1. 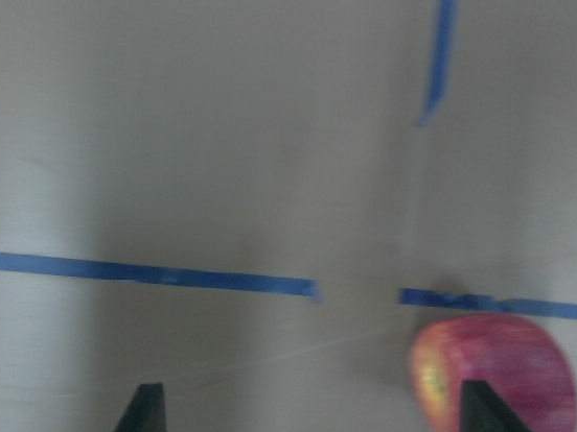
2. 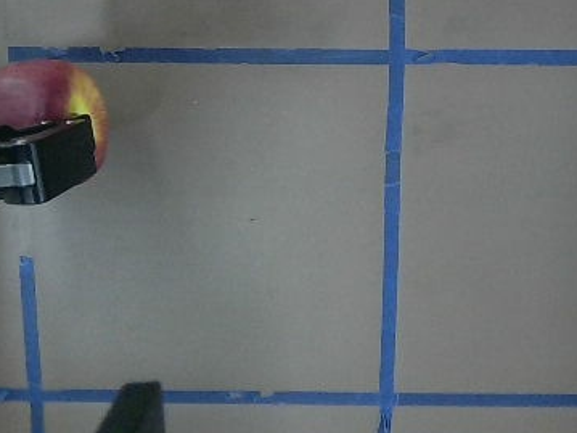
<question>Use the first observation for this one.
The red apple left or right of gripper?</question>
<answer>right</answer>
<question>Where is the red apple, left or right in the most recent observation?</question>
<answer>left</answer>
